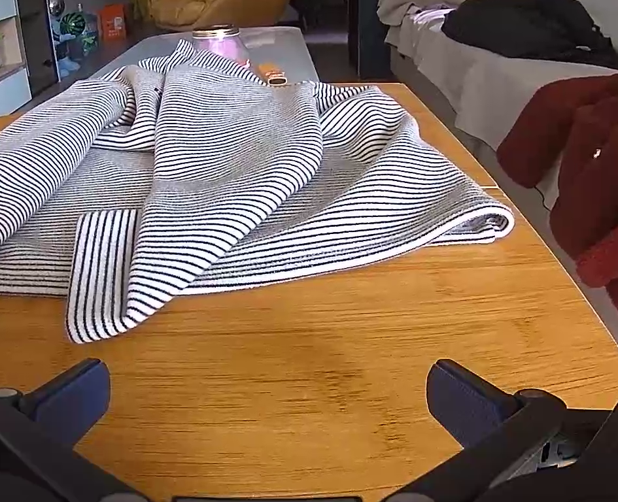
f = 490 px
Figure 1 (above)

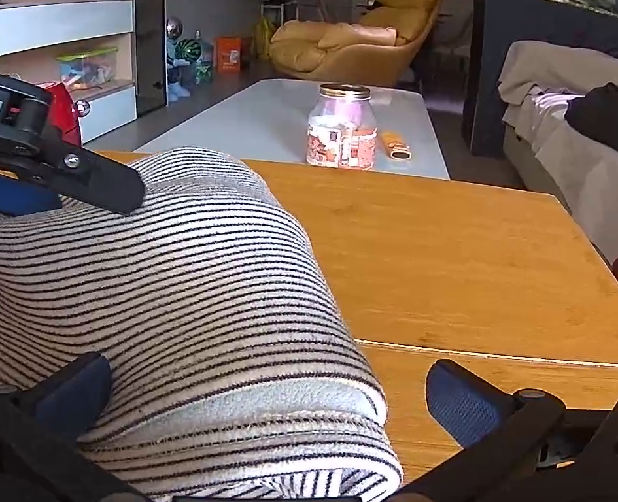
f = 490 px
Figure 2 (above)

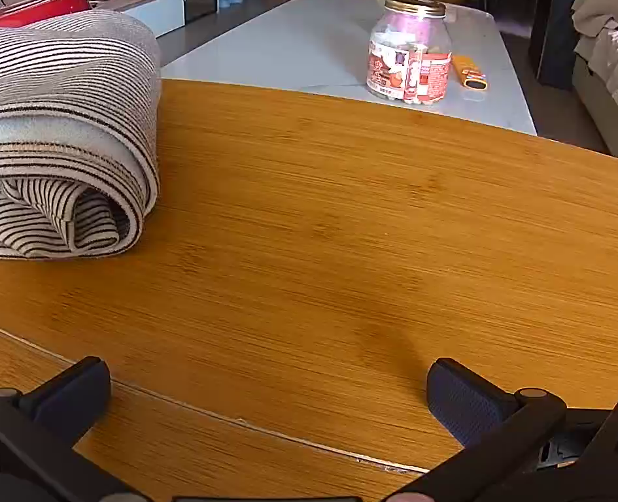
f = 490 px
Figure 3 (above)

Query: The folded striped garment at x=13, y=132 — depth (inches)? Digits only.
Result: 6.5
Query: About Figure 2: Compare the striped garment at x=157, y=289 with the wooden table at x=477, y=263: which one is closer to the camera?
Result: striped garment
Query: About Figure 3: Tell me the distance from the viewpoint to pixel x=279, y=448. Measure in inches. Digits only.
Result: 5.4
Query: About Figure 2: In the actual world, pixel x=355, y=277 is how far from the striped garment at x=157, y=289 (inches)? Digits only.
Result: 6.4
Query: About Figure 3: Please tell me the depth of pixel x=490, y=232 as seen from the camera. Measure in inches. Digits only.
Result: 8.9
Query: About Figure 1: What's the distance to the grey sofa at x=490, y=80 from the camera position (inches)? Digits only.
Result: 44.8
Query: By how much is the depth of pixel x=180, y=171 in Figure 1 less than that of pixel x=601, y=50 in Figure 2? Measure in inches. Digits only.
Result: 66.9
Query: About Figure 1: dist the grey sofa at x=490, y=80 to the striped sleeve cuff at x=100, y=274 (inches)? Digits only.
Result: 46.3
